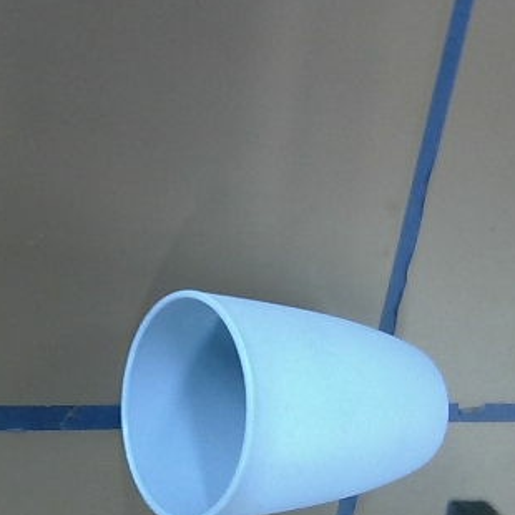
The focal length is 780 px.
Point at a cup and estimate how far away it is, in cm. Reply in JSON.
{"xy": [263, 407], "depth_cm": 22.6}
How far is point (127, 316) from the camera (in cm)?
28.7
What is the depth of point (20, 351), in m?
0.274
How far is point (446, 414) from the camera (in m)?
0.298
